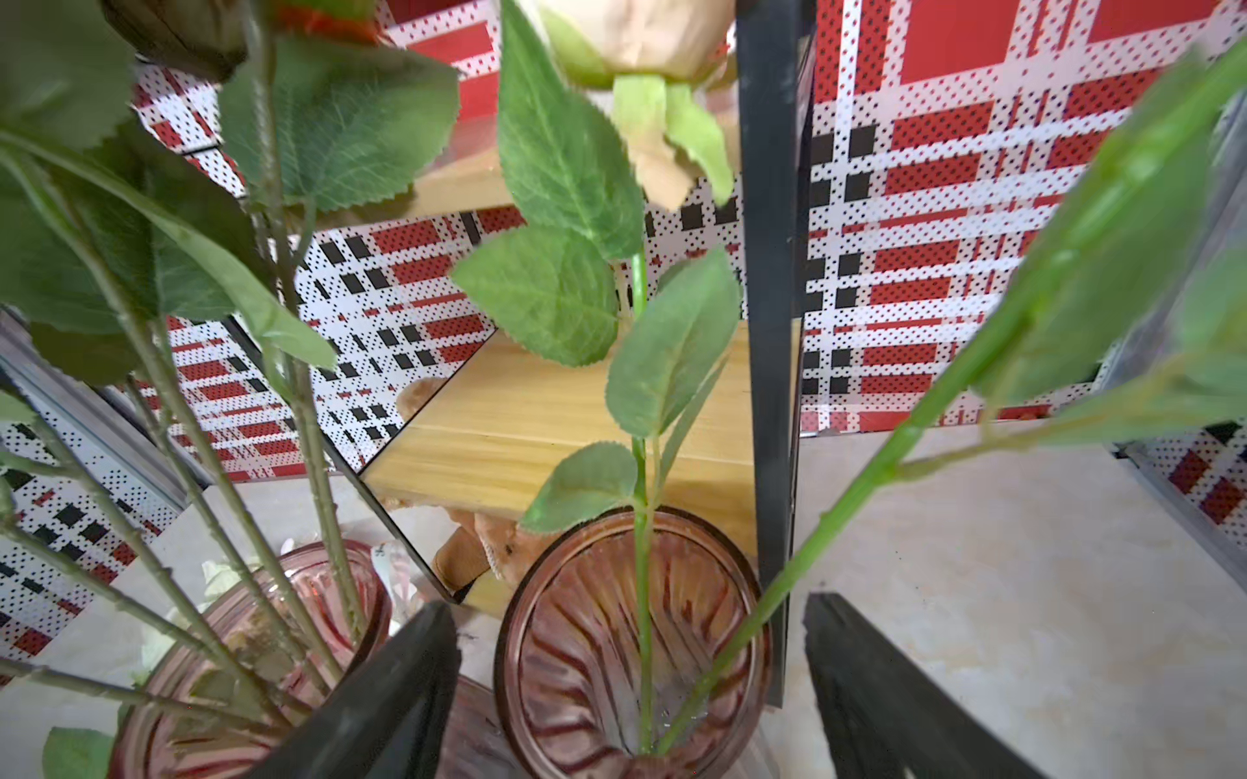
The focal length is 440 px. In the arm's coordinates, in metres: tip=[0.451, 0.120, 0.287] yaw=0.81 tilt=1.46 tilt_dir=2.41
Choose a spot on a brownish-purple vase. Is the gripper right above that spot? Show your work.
Brownish-purple vase: pixel (569, 658)
Going straight down, the gripper lands at: (677, 761)
Error right in the image ≈ -0.042 m
Error up in the image ≈ 0.037 m
Image right, in the arm's axes = (cos(yaw), sin(yaw)) = (cos(0.81), sin(0.81)) = (0.689, 0.724)
Image up, in the arm's axes = (-sin(yaw), cos(yaw)) = (-0.724, 0.689)
Move = error right · image right + error up · image up = -0.042 · (0.689, 0.724) + 0.037 · (-0.724, 0.689) = (-0.056, -0.005) m
New position = tip + move = (0.451, 0.120) + (-0.056, -0.005) = (0.395, 0.115) m
Length of the move = √((-0.056)² + (-0.005)²) = 0.056 m
Lined up (within 0.02 m)? 0.056 ≥ 0.02, so no
